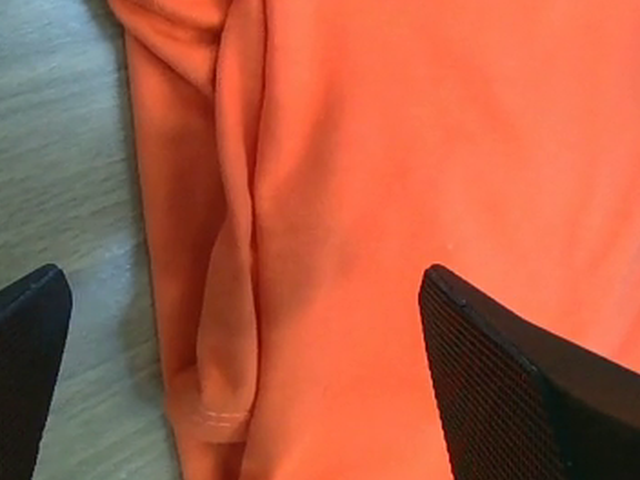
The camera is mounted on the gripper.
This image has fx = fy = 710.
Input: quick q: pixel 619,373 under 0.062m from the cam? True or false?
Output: false
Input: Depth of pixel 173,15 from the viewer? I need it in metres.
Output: 0.155m
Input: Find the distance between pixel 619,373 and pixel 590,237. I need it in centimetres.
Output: 17.1cm
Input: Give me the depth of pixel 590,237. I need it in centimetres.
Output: 25.4cm
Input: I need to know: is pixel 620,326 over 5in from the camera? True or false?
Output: true
